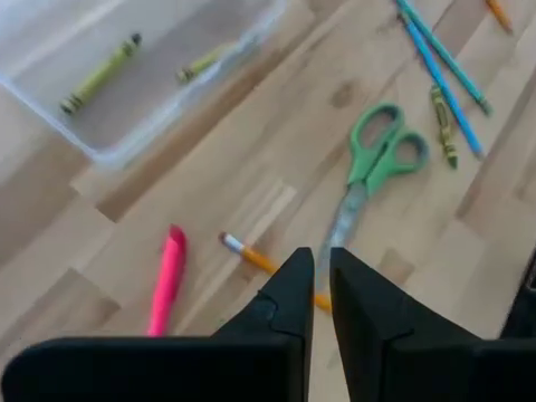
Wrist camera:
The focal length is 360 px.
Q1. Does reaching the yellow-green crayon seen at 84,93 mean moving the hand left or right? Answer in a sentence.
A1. To reach the yellow-green crayon seen at 84,93, the hand has to go left.

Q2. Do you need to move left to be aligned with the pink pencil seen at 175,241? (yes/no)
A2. yes

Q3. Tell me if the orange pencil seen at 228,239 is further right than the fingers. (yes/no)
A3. no

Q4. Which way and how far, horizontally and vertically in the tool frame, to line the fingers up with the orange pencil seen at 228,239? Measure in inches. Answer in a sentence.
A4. In the tool frame, pointing the fingers straight at the orange pencil seen at 228,239 calls for a shift of 2.3 inches left and 2.6 inches down.

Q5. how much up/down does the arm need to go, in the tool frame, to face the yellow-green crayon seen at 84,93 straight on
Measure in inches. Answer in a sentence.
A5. According to the wrist camera, the yellow-green crayon seen at 84,93 sits relative to the claw's center line at 1.6 inches up.

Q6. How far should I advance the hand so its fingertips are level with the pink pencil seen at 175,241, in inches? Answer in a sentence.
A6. The pink pencil seen at 175,241 lies ahead of the gripper tips, along the gripper axis, by 5.5 inches.

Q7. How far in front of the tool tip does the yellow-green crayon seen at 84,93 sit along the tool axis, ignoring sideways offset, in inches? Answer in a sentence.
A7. The remaining forward travel before the fingers are even with the yellow-green crayon seen at 84,93 is 7.6 inches.

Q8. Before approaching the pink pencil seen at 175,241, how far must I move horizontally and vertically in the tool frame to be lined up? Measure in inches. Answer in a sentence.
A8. Aligning the claw with the pink pencil seen at 175,241 in gripper coordinates takes 3.7 inches left and 2.3 inches down.

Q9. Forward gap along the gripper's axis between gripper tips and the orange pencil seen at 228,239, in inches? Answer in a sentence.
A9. For the fingertips to be even with the orange pencil seen at 228,239, the arm must advance 6.2 inches.

